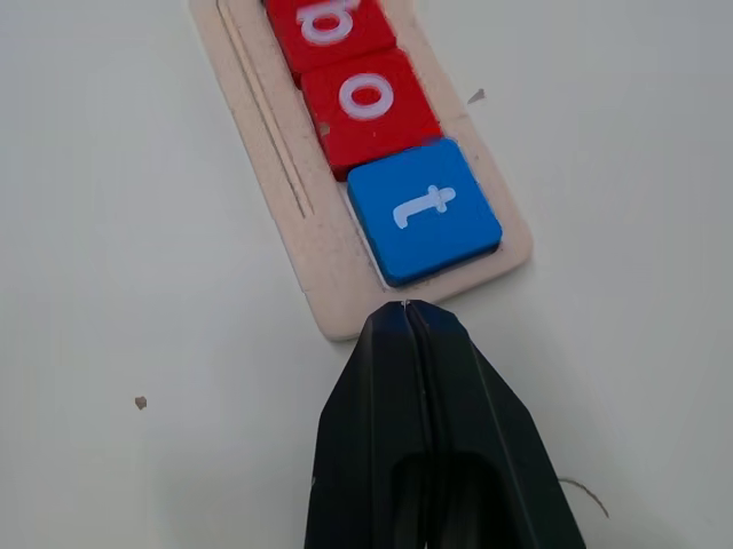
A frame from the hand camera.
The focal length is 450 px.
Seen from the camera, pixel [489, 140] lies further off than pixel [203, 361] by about 0.021m.
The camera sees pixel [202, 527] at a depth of 0.110m.
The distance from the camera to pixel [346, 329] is 0.121m.
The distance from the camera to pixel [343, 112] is 0.130m.
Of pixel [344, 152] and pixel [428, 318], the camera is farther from pixel [344, 152].
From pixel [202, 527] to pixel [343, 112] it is 0.116m.
